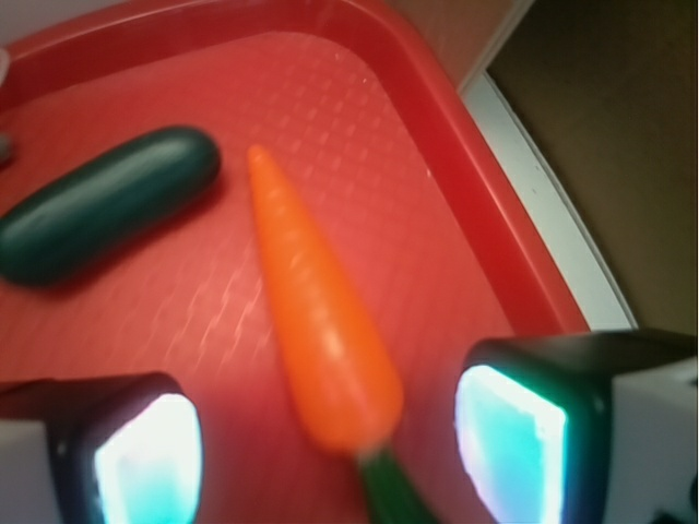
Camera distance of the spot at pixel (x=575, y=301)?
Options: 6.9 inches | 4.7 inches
4.7 inches
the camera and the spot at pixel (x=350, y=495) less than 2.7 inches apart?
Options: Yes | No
No
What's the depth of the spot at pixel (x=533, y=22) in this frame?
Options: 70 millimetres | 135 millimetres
135 millimetres
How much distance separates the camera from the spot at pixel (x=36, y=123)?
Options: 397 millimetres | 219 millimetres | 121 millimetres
121 millimetres
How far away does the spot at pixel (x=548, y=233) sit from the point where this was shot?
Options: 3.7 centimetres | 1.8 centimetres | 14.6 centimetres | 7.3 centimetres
14.6 centimetres
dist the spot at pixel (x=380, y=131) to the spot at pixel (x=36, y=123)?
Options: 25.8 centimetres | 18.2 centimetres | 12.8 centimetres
12.8 centimetres
